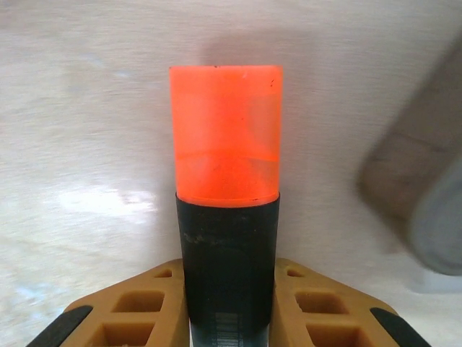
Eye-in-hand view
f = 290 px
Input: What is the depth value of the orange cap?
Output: 6.0 centimeters
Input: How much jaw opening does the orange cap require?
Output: 2.5 centimeters
